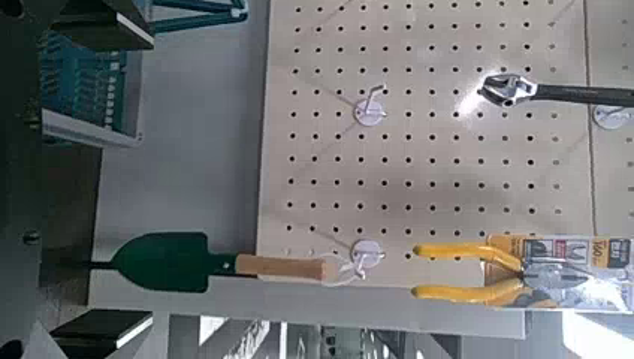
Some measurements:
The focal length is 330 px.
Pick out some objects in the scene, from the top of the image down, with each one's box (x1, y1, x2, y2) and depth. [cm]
1. beige pegboard: [257, 0, 592, 287], 40.2 cm
2. beige pegboard: [588, 0, 634, 235], 38.9 cm
3. black adjustable wrench: [478, 73, 634, 108], 30.0 cm
4. white pegboard hook: [354, 84, 387, 126], 40.3 cm
5. white pegboard hook: [594, 105, 634, 130], 37.8 cm
6. green garden trowel: [87, 232, 326, 293], 31.5 cm
7. yellow handled pliers: [411, 244, 589, 305], 29.1 cm

